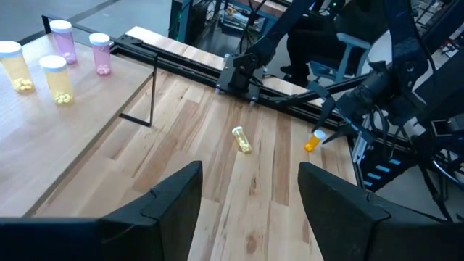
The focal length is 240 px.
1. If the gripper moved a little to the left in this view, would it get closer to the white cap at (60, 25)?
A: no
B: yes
B: yes
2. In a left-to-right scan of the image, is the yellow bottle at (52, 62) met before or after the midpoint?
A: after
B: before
B: before
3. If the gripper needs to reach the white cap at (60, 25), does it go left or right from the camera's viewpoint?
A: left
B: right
A: left
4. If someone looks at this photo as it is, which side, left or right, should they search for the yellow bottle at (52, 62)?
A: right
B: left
B: left
